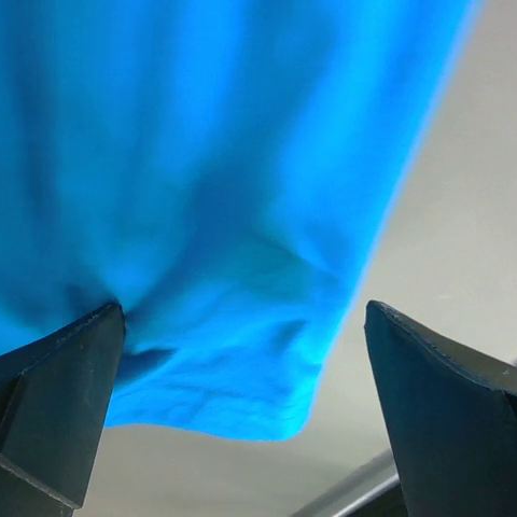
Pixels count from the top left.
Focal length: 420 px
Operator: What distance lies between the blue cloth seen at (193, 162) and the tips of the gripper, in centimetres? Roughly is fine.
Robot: The blue cloth seen at (193, 162) is 6 centimetres away.
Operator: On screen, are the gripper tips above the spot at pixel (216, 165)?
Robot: No.
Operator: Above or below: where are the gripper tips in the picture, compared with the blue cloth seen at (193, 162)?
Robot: In the picture, the gripper tips are below the blue cloth seen at (193, 162).
